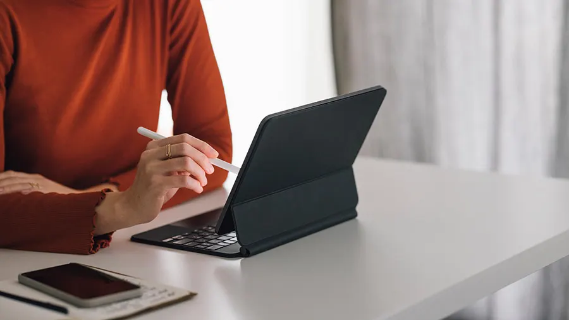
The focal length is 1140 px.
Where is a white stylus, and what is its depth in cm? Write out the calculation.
Pixel: (212, 160)
Opposite edges: (136, 129), (238, 171)
Span in the image = sqrt((238 - 136)**2 + (171 - 129)**2) = 110 px
True span ~ 14.2 cm
Distance from the camera = focal length * true span / span in the image = 1140 * 14.2 / 110 = 147.2 cm
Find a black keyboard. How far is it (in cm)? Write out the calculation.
Pixel: (203, 239)
Opposite edges: (162, 240), (236, 239)
Span in the image = sqrt((236 - 162)**2 + (240 - 239)**2) = 74 px
True span ~ 9.8 cm
Distance from the camera = focal length * true span / span in the image = 1140 * 9.8 / 74 = 151.0 cm
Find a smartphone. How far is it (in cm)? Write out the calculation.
Pixel: (79, 284)
Opposite edges: (18, 277), (141, 293)
Span in the image = sqrt((141 - 18)**2 + (293 - 277)**2) = 124 px
True span ~ 14.0 cm
Distance from the camera = focal length * true span / span in the image = 1140 * 14.0 / 124 = 128.7 cm
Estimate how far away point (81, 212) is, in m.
1.493
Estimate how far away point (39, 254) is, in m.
1.487
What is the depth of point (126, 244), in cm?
151.4
